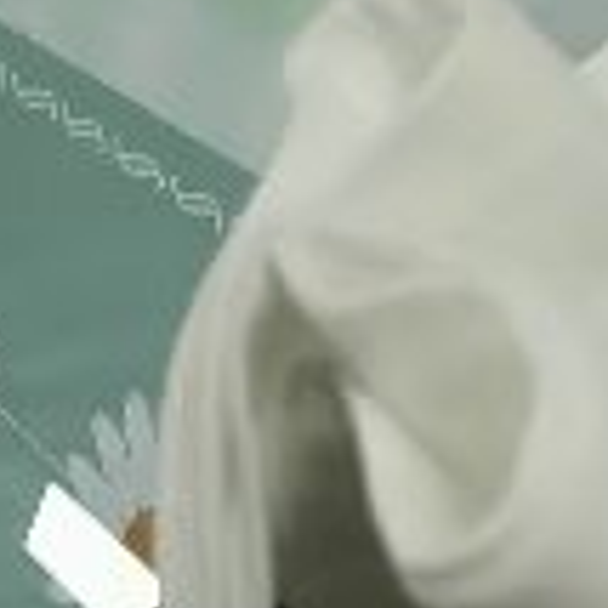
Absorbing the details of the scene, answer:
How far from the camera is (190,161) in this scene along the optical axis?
0.452 m

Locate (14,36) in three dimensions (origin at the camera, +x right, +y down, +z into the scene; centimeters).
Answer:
(-11.7, -10.8, 52.4)

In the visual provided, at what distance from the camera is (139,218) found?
0.468 metres

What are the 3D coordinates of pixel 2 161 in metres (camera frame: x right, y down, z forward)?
(-0.122, -0.058, 0.526)

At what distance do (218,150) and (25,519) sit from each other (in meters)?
0.171

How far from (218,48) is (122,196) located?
0.220 feet

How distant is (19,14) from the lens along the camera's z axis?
52.2 cm

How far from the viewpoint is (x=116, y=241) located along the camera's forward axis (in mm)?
476

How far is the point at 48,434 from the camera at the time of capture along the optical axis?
497 millimetres

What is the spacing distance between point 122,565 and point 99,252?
0.116 m

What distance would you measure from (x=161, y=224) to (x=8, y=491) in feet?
0.441

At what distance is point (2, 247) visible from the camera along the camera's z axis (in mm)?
523

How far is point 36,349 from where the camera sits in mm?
505

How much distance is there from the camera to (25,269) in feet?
1.680

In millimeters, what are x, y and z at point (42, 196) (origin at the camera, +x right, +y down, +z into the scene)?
(-102, -42, 507)

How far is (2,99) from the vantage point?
0.528 m

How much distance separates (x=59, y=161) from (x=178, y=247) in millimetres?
78

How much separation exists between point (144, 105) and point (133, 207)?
0.037m
